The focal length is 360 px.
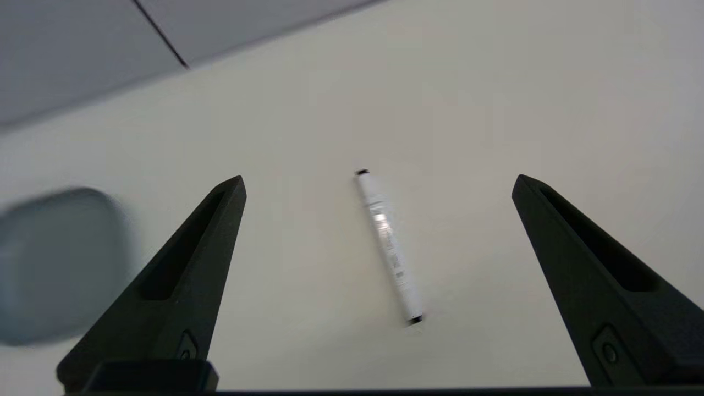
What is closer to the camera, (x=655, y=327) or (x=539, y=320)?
(x=655, y=327)

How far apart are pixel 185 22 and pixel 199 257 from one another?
37.6cm

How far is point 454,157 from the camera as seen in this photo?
0.38 meters

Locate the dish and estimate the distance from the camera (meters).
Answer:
[55, 264], 0.341 meters

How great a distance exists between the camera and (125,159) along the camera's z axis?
1.233ft

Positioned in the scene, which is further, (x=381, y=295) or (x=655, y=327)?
(x=381, y=295)

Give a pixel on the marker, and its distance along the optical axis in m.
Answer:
[388,246], 0.351 m

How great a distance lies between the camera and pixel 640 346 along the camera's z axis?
6.6 centimetres

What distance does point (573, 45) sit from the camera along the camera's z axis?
0.41 m

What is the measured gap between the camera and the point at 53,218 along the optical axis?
34.9 centimetres

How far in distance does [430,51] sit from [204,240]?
39.0cm

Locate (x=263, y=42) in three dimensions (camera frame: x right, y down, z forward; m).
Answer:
(-0.110, -0.188, 0.414)

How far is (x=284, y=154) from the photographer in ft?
1.24

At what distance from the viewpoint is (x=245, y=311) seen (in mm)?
336

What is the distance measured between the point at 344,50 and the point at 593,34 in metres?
0.29

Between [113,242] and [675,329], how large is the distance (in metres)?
0.41

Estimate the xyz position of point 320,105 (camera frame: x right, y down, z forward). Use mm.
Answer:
(-40, -107, 392)

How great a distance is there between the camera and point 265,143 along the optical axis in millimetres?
380

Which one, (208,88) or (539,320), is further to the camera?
(208,88)
